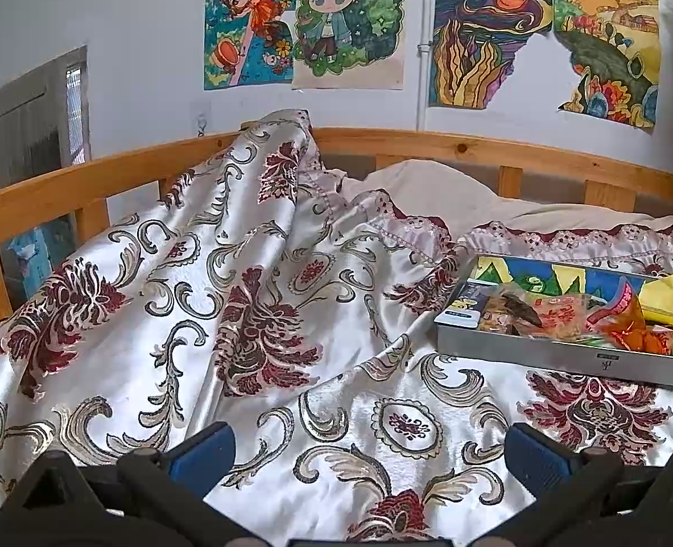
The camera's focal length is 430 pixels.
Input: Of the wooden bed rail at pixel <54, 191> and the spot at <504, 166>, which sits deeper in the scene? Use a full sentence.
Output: Comparing the spot at <504, 166> and the wooden bed rail at pixel <54, 191>, the more distant object is the spot at <504, 166>.
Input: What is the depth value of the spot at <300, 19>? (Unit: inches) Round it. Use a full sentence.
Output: The distance between the lens and the spot at <300, 19> is 34 in.
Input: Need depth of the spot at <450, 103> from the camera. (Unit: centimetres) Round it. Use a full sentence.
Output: The spot at <450, 103> sits 84 cm from the camera.
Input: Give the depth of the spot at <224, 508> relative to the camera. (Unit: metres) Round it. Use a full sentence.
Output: The spot at <224, 508> appears at a camera distance of 0.23 m.
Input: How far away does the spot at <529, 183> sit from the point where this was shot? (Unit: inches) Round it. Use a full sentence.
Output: The spot at <529, 183> appears at a camera distance of 31 in.
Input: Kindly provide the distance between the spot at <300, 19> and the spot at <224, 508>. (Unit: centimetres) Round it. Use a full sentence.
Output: The real-world distance between the spot at <300, 19> and the spot at <224, 508> is approximately 98 cm.
